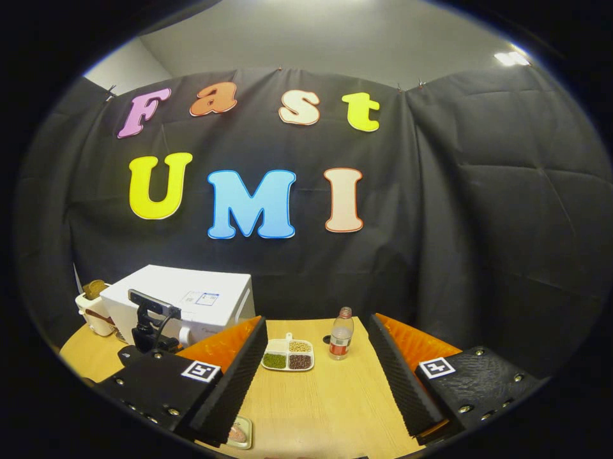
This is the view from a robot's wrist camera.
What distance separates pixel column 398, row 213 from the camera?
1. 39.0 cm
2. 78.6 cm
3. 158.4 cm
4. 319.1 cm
2. 78.6 cm
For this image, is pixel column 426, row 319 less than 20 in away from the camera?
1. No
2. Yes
1. No
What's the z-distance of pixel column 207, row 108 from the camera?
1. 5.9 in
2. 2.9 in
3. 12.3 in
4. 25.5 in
4. 25.5 in
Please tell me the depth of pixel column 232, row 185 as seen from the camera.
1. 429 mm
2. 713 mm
2. 713 mm
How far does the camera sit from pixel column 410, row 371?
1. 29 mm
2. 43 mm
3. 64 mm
3. 64 mm
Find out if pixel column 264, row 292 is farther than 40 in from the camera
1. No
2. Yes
1. No
